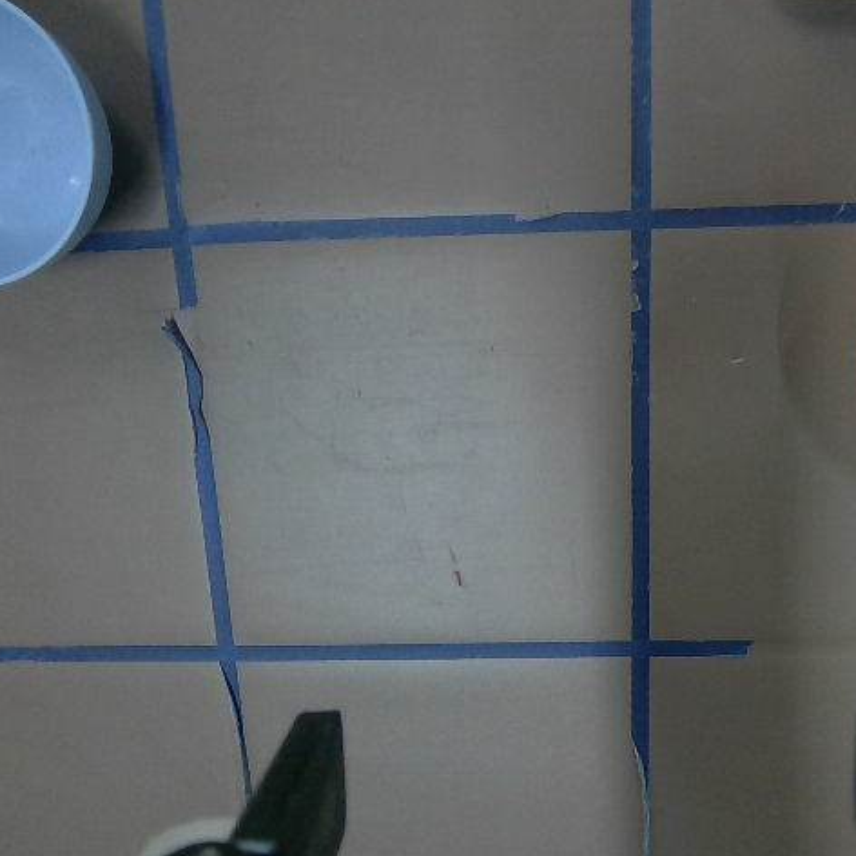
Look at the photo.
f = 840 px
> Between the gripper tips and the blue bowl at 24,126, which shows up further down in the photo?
the gripper tips
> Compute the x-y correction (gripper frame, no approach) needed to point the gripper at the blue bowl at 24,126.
left 273 millimetres, then up 185 millimetres
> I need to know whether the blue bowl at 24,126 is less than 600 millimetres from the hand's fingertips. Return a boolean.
true
